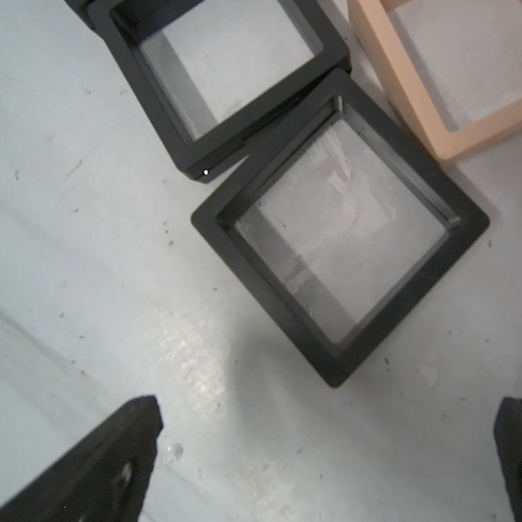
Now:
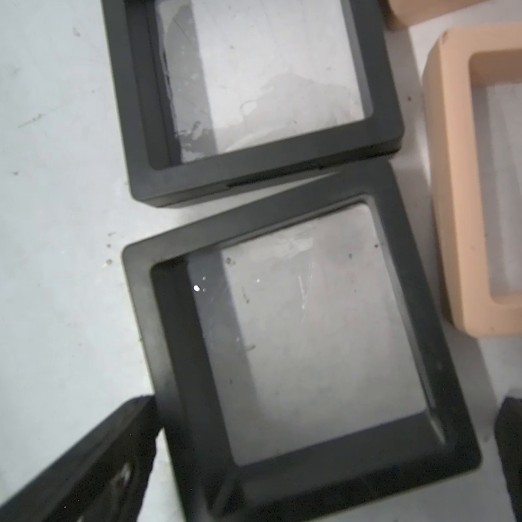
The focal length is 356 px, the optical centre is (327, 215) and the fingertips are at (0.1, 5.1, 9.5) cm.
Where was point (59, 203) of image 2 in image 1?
[118, 217]
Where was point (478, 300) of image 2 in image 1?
[440, 135]
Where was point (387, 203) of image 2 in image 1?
[354, 96]
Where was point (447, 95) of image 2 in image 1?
[370, 19]
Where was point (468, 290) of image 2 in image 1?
[431, 131]
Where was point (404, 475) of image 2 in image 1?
[437, 263]
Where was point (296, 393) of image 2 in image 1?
[349, 273]
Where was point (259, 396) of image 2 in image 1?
[327, 288]
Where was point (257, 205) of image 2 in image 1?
[264, 145]
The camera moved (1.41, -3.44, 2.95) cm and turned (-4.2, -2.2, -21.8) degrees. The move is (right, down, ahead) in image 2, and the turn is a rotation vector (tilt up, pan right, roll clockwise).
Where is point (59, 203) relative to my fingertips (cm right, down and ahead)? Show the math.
Same point in image 1: (118, 217)
Lens distortion: small
With the camera's turn undone = (118, 217) rotated by (4.2, 2.2, 21.8) degrees = (152, 117)
Shift in x = 152 - 59 = 93 px
Pixels from centre = 152 - 327 = -175 px
Depth = (focal length × move right - pixels from centre × move ahead) / shift = (356 × 1.41 - (-175) × 2.95) / 93 = (501.96 - (-516.25)) / 93 = 1018.21 / 93 = 10.9 cm
Right of the camera = (x - centre x) × depth / focal length = (59 - 327) × 10.9 / 356 = -8.2 cm
Down from the camera = (y - centre y) × depth / focal length = (203 - 215) × 10.9 / 356 = -0.4 cm
From the fingertips = (right, down, depth) - fingertips = (-8.2, -0.4, 10.9) - (0.1, 5.1, 9.5) = (-8.3, -5.5, 1.4) cm
Between the fingers? no
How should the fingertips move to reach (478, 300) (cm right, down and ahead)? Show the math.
Same point in image 1: (440, 135)
Lens distortion: small, but non-square pixels can throw off triangulation
Depth ≈ 8.4 cm
Right of the camera = (x - centre x) × depth / focal length = (478 - 327) × 8.4 / 356 = 3.6 cm
Down from the camera = (y - centre y) × depth / focal length = (300 - 215) × 8.4 / 356 = 2.0 cm
From the fingertips = (right, down, depth) - fingertips = (3.6, 2.0, 8.4) - (0.1, 5.1, 9.5) = (3.5, -3.1, -1.1) cm
Between the fingers? no
